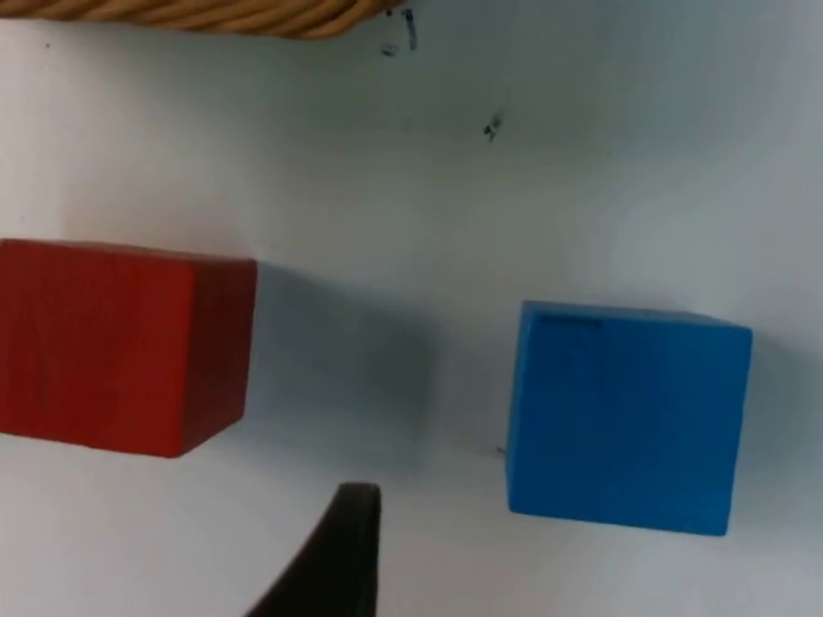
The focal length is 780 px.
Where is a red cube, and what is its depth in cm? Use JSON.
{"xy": [115, 346], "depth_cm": 18.9}
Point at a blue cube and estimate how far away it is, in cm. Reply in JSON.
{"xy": [625, 418], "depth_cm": 17.8}
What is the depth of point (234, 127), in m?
0.23
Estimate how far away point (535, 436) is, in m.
0.18
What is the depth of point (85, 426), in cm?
19.2
